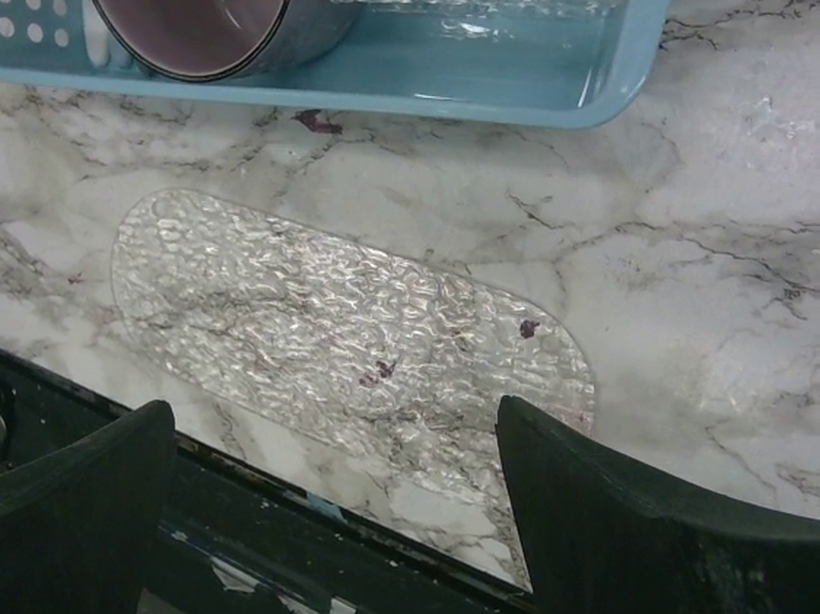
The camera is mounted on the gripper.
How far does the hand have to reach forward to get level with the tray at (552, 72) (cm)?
16.0 cm
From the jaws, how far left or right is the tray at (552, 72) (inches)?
right: 3.5 in
